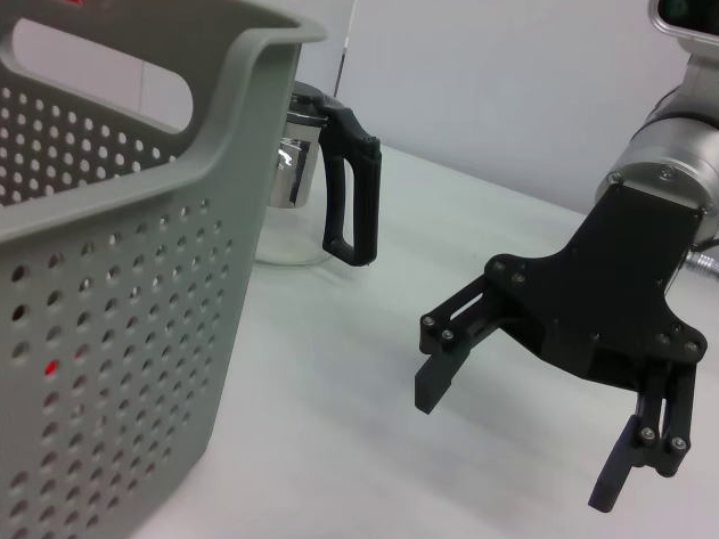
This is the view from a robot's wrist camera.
Query: Let me know the depth of the surface at (x=617, y=516). Measure in inches.
Result: 13.7 inches
Query: Let me know the depth of the surface at (x=618, y=217). Measure in inches.
Result: 12.4 inches
Query: Let me know the depth of the surface at (x=278, y=181). Measure in inches.
Result: 19.5 inches
Query: Let me know the depth of the surface at (x=124, y=248). Measure in inches.
Result: 7.4 inches
Query: Let me know the depth of the surface at (x=297, y=174). Measure in inches.
Result: 19.5 inches
Query: Let me know the depth of the surface at (x=275, y=384). Measure in inches.
Result: 14.8 inches
